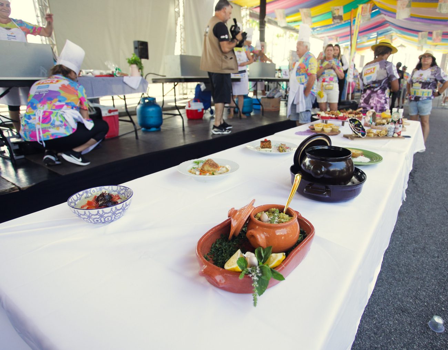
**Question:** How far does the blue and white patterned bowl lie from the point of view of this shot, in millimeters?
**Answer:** 951 mm

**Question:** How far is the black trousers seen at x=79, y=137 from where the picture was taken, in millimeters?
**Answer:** 2818 mm

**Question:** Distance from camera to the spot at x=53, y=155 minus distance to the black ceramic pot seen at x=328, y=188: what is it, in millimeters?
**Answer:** 1703 mm

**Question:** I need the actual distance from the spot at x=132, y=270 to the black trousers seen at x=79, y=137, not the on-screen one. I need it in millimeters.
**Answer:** 2334 mm

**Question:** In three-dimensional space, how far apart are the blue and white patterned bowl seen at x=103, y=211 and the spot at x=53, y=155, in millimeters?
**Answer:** 2153 mm

